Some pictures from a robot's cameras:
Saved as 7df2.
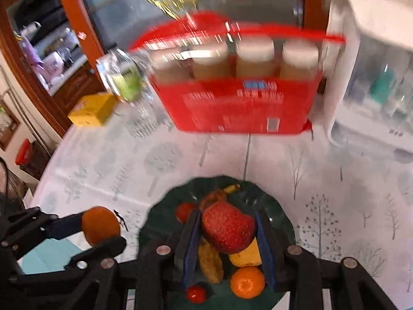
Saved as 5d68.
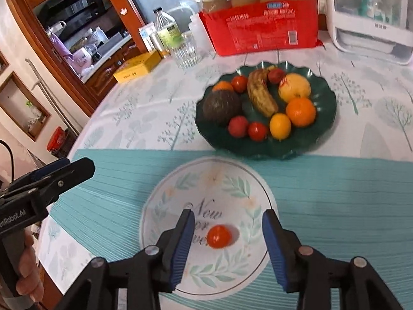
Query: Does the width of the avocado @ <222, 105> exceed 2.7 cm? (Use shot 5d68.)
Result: Yes
